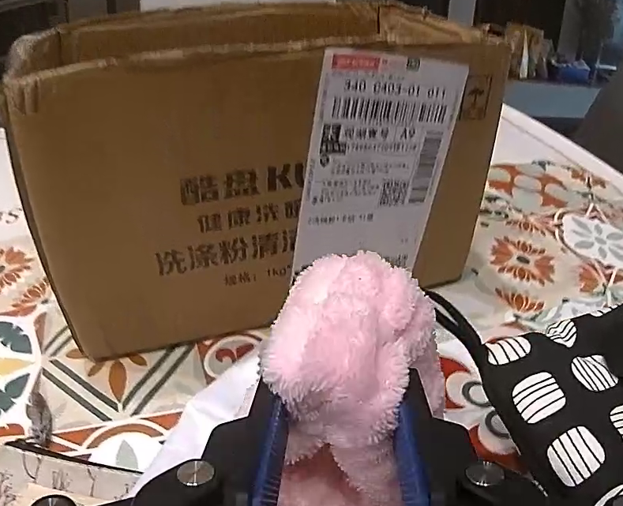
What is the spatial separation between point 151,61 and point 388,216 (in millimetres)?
136

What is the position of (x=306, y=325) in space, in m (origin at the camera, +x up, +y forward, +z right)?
(-0.017, 0.112, -0.001)

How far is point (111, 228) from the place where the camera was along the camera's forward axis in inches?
7.56

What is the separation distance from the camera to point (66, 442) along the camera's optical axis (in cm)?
19.3

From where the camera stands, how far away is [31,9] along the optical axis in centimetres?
246.7

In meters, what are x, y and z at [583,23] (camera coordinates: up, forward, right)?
(1.365, 2.297, 1.573)

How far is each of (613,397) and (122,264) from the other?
20.0cm

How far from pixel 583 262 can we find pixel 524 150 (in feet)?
0.677

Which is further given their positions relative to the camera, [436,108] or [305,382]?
[436,108]

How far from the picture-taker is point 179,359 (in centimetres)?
24.0

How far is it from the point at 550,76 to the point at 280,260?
8.312 feet

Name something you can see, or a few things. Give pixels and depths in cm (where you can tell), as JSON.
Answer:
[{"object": "fluffy pink cloth", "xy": [353, 347], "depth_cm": 11.0}, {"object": "white shipping label", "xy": [384, 150], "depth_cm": 21.6}, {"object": "open-top cardboard box", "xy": [258, 166], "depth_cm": 20.0}, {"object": "white sheet", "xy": [203, 418]}]

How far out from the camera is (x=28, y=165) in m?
0.163

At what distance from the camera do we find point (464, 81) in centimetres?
20.8

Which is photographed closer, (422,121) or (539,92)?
(422,121)

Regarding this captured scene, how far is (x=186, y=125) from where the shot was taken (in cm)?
17.8

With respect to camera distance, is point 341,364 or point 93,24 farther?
point 93,24

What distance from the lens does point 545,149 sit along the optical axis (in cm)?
49.5
